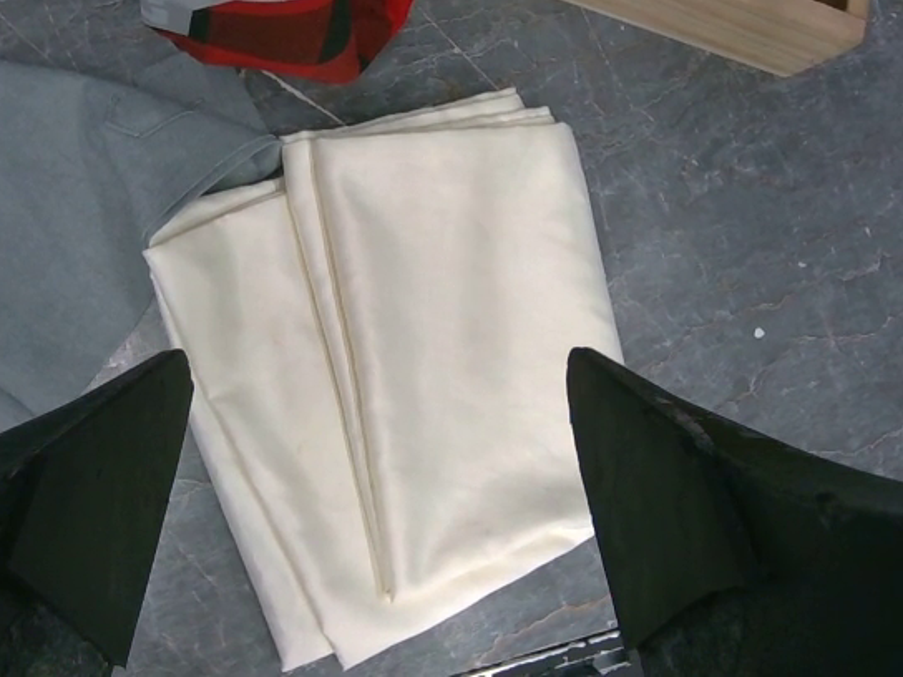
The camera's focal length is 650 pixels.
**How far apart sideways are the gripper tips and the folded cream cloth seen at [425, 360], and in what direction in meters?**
0.023 m right

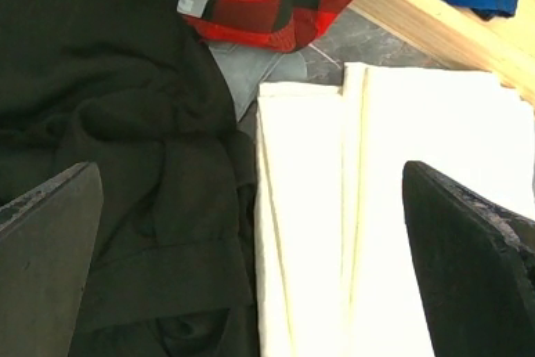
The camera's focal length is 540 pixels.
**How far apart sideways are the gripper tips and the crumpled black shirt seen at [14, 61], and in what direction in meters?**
0.147 m left

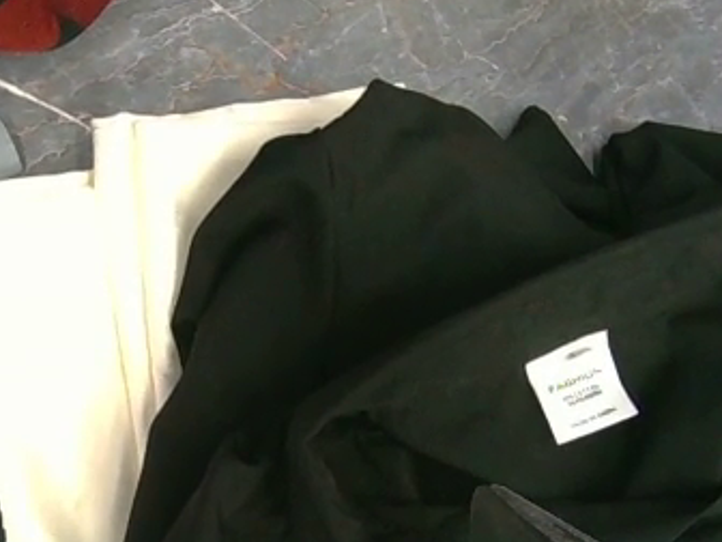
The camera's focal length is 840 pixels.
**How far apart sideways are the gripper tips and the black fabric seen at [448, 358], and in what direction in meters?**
0.067 m right

